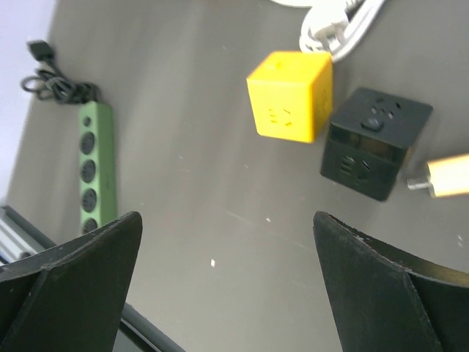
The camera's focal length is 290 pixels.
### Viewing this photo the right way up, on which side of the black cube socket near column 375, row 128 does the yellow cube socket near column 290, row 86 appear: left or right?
left

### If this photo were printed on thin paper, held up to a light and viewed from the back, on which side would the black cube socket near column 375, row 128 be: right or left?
left

